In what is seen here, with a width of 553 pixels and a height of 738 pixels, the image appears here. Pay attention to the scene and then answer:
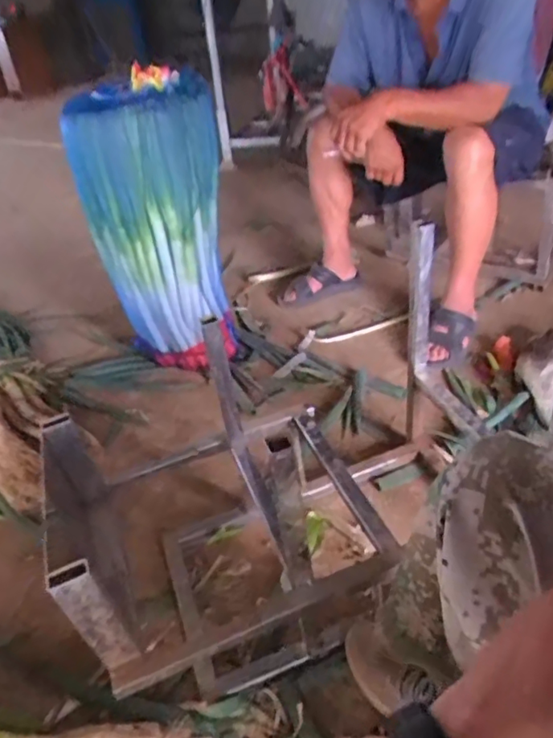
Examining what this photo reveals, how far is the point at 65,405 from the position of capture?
137.1 cm

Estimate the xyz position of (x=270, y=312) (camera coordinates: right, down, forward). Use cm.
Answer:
(-1.9, -17.6, 169.2)

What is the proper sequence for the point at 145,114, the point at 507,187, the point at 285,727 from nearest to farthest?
1. the point at 285,727
2. the point at 145,114
3. the point at 507,187

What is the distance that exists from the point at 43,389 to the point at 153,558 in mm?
656

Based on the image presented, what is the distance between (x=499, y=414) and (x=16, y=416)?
42.86 inches

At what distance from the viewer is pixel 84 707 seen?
2.500 ft

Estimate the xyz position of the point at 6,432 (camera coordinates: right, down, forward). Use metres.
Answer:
(-0.548, 0.130, 1.110)

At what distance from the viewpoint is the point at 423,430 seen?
1.10m

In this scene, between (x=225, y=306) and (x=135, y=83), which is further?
(x=225, y=306)

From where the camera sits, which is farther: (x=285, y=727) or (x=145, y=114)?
(x=145, y=114)

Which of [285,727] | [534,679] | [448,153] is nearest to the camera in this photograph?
[534,679]

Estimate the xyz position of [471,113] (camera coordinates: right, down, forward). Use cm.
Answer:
(45.9, -60.1, 128.6)

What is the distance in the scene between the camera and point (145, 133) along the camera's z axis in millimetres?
1076

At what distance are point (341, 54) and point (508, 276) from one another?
0.81 metres

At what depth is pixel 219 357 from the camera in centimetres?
80.6

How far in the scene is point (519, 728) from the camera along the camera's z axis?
25.5 centimetres

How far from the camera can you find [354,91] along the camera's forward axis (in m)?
1.63

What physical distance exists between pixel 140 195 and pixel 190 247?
172 millimetres

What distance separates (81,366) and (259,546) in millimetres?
816

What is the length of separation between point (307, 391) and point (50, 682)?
776 mm

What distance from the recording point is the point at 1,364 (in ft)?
4.50

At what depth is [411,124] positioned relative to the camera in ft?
4.28
